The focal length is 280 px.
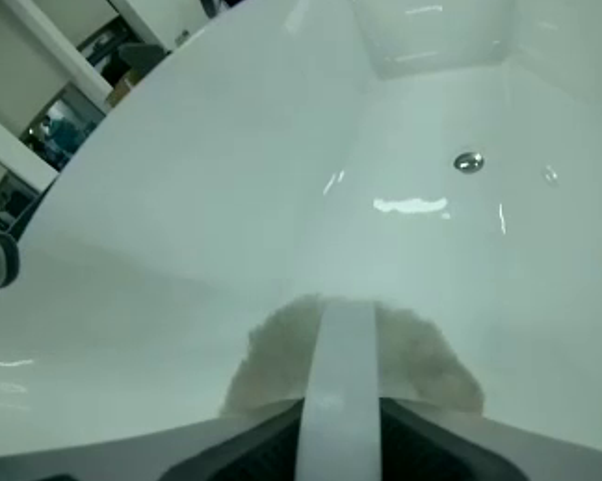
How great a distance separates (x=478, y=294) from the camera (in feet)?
1.280

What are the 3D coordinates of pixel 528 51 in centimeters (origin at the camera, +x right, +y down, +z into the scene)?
(62.3, -57.1, 57.1)

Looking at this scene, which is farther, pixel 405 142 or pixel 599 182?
pixel 405 142

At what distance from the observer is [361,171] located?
2.296 feet

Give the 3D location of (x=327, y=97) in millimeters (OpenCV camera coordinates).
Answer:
(69, -426, 794)

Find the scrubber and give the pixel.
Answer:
(413, 361)

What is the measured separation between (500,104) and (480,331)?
591 millimetres

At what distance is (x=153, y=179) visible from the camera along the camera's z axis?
46.7cm

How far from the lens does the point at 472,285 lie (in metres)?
0.403

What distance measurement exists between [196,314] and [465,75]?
96.5 cm

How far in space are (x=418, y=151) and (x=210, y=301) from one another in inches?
22.72

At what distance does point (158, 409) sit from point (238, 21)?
79.6 cm

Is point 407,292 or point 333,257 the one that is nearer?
point 407,292

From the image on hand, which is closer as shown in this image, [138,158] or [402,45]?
[138,158]

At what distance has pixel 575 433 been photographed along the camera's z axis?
0.697 feet

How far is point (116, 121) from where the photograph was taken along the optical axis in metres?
0.415

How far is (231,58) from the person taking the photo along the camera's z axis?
0.557 m

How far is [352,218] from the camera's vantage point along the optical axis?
0.626 metres
